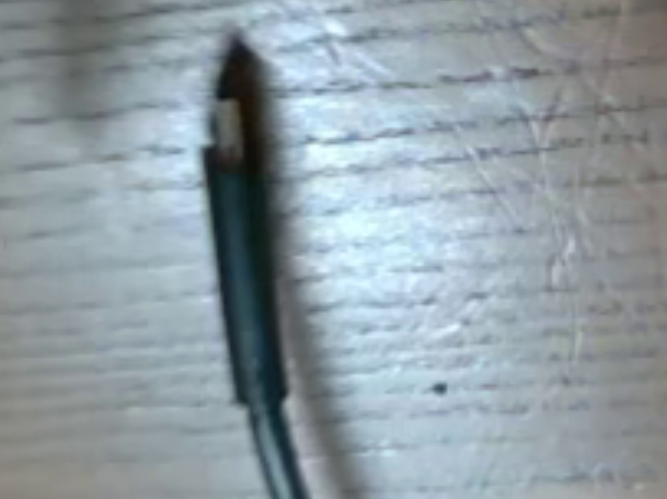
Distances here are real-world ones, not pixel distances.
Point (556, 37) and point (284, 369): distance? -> Close to 5.6 centimetres.
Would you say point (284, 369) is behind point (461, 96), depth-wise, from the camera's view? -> yes
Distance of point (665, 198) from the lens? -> Roughly 12.2 centimetres.
